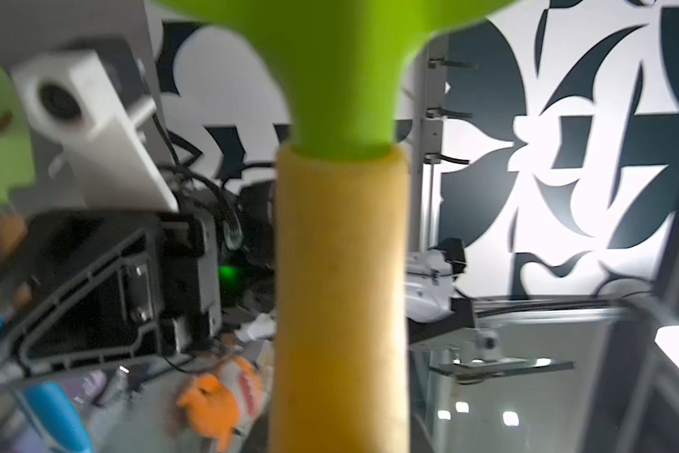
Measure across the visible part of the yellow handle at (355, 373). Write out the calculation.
Actual size: about 2.0 cm
Edges: (275, 372), (406, 375)
Size in the image = sqrt((406 - 275)^2 + (375 - 372)^2) = 131 px
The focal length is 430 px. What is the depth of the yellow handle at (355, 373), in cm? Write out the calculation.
Distance = focal length * actual size / size in the image = 430 * 2.0 / 131 = 6.6 cm
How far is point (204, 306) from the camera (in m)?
0.217
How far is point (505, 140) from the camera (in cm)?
75.6
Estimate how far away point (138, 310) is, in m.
0.198
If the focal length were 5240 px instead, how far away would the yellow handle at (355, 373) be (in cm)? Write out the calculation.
Distance = focal length * actual size / size in the image = 5240 * 2.0 / 131 = 80.0 cm
